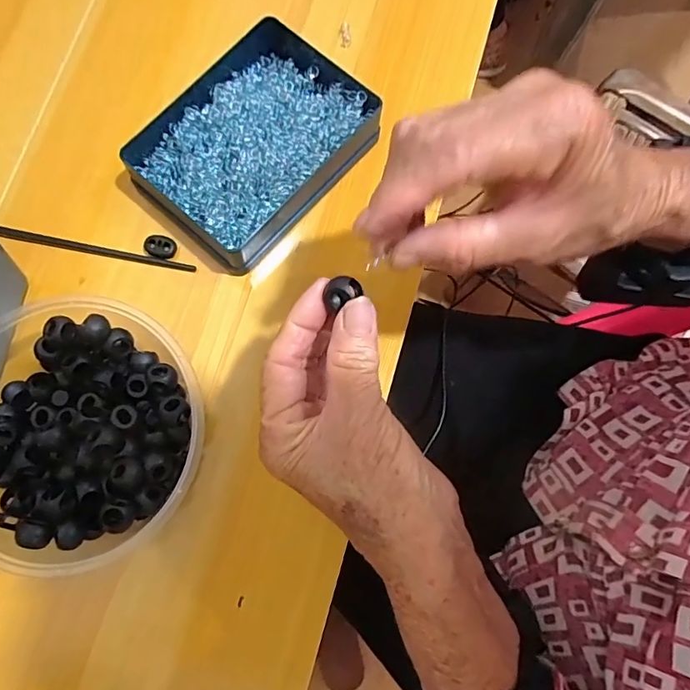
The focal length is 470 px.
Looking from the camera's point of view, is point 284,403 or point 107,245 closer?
point 284,403

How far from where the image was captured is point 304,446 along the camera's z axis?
20.8 centimetres

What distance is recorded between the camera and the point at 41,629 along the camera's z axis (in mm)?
266

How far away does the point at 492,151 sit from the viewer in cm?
18.3

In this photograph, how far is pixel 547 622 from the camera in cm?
30.8

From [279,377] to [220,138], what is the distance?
19.6cm

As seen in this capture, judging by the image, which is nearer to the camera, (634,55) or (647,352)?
(647,352)

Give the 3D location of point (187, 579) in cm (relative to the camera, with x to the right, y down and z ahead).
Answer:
(-9.5, 14.2, 26.6)

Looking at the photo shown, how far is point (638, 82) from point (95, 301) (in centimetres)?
76.2

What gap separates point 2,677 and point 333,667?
1.870 feet

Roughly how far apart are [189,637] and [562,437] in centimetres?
29.0

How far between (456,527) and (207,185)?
0.261 m

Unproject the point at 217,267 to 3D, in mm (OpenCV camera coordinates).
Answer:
(-89, -50, 322)

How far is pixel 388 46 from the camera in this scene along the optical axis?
17.01 inches

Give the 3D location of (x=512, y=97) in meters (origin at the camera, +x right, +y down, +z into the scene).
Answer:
(0.061, -0.091, 0.192)

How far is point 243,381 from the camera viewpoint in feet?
1.016

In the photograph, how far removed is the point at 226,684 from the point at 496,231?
27.8cm

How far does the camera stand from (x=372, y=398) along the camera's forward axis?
205mm

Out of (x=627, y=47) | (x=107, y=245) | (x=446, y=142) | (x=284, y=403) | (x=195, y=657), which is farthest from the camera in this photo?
(x=627, y=47)

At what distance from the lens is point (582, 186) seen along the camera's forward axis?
19.8 cm

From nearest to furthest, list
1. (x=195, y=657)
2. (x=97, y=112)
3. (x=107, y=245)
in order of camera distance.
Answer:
1. (x=195, y=657)
2. (x=107, y=245)
3. (x=97, y=112)

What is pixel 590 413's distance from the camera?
1.192 ft

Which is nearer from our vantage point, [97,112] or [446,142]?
[446,142]
